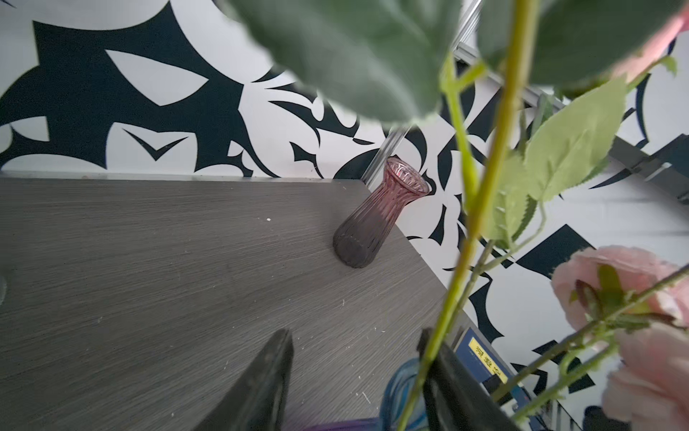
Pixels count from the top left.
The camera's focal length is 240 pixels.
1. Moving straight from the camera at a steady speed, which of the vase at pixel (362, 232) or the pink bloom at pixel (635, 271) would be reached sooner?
the pink bloom
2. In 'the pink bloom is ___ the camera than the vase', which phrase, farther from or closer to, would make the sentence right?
closer to
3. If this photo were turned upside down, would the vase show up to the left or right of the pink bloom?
right
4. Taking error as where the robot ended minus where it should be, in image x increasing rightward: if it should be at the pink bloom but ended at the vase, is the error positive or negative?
negative
